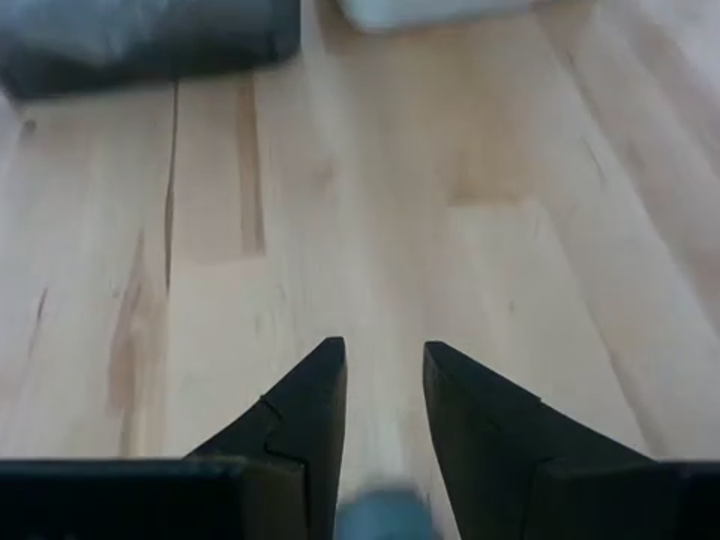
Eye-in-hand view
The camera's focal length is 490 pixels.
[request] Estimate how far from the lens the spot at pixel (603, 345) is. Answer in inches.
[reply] 7.8 in
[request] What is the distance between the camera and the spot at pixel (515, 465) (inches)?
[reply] 2.5 in
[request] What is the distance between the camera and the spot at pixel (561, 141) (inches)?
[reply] 10.0 in
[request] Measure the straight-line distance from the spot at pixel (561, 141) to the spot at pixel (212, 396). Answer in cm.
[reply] 21.0 cm
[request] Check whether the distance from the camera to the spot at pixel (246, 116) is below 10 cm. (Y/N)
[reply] N
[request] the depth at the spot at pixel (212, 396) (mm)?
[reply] 185 mm
